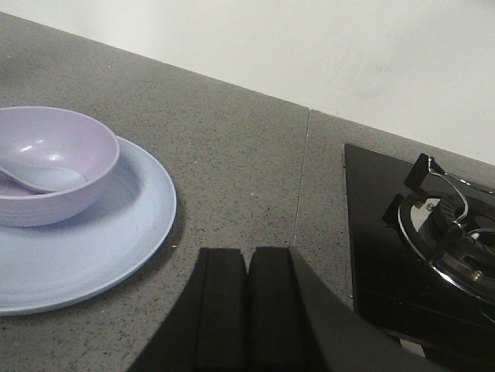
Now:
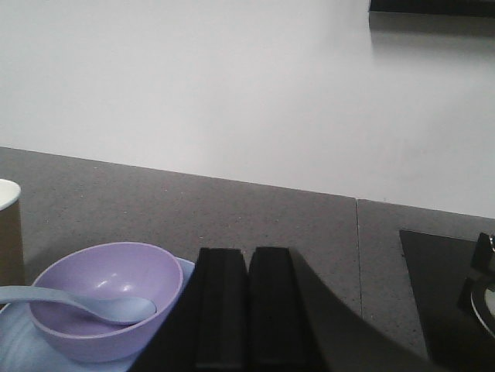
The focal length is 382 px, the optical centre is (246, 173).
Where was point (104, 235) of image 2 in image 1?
[33, 102]
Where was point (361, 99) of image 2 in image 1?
[337, 0]
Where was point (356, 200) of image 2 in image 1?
[310, 110]
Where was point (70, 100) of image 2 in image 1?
out of view
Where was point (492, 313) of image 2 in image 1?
[414, 227]
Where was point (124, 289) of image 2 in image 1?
[52, 158]
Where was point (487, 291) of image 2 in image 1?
[413, 207]
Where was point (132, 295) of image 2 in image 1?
[61, 166]
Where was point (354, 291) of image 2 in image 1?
[293, 192]
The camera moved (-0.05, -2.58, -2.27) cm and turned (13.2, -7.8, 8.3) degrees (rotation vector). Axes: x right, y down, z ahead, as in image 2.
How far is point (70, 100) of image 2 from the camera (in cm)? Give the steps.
In image 1: out of view, so can't triangulate
Depth ≈ 76.6 cm
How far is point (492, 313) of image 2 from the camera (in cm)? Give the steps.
In image 1: (414, 227)
Lens distortion: small
Corrected for the turn = (414, 227) rotated by (-13.2, 7.8, -8.3) degrees = (507, 296)
Shift in y = 296 - 313 = -17 px
Pixels from centre = 296 - 173 = 123 px
Depth = (focal length · move down - pixels from centre · move ahead) / shift = (382 · (-2.58) - 123 · (-2.27)) / (-17) = (-985.56 - (-279.21)) / (-17) = -706.35 / (-17) = 41.6 cm
